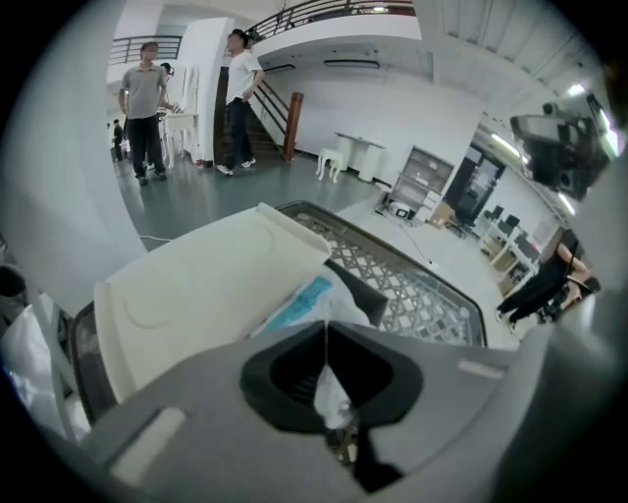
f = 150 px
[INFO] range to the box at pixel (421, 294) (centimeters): 28
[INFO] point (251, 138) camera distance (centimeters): 205
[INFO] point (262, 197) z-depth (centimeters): 119
